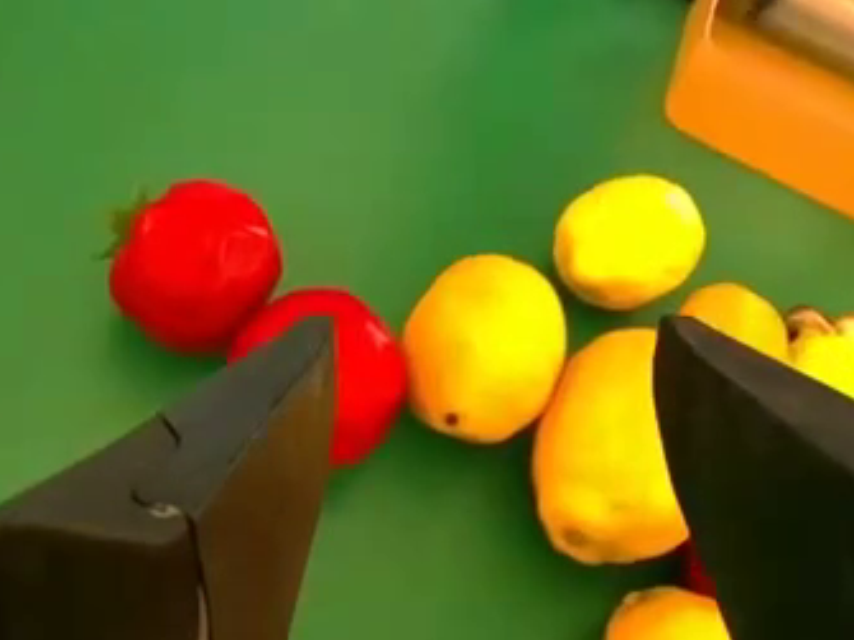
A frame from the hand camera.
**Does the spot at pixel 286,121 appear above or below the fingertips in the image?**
above

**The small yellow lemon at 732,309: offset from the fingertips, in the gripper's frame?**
right: 14.5 centimeters, down: 11.8 centimeters, forward: 24.9 centimeters

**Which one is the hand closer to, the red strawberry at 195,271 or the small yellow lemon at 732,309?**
the red strawberry

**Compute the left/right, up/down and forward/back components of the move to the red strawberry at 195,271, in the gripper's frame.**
left: 8.6 centimeters, down: 7.1 centimeters, forward: 18.6 centimeters

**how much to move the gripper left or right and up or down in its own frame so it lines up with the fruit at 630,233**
right: 9.9 centimeters, down: 8.7 centimeters

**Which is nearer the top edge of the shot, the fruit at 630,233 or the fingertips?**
the fruit at 630,233

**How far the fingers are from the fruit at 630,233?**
29.9 centimeters

